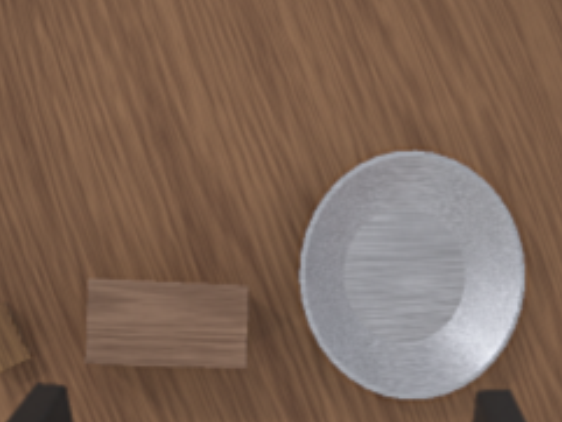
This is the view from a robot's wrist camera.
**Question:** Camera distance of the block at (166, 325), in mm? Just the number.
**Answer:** 318

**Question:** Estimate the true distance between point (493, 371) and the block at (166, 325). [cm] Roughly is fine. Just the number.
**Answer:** 22

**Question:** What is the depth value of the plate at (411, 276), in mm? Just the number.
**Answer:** 401

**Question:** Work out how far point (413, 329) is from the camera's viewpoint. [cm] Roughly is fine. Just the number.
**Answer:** 40

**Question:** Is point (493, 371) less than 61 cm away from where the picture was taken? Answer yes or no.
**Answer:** yes

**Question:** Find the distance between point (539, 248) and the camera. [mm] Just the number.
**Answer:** 431

